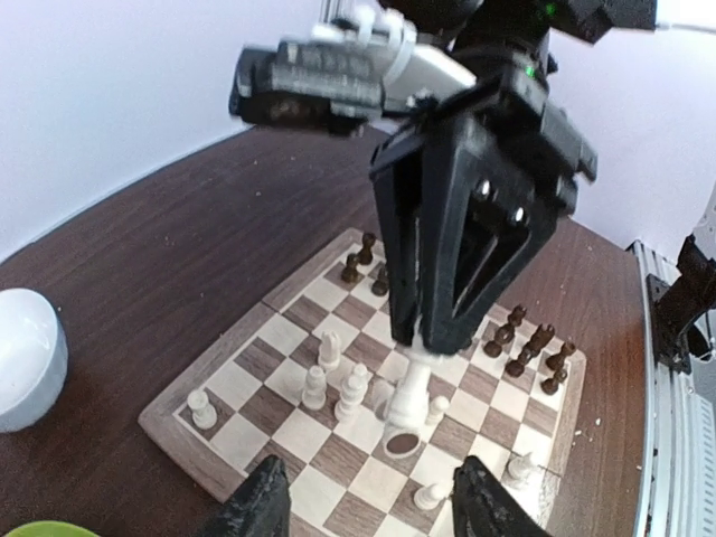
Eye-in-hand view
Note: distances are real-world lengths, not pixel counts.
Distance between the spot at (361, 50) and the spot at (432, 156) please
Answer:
approximately 0.047 m
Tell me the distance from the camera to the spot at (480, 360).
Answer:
approximately 0.310 m
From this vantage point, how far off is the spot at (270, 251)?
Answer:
approximately 0.396 m
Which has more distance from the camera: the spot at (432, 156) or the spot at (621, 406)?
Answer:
the spot at (621, 406)
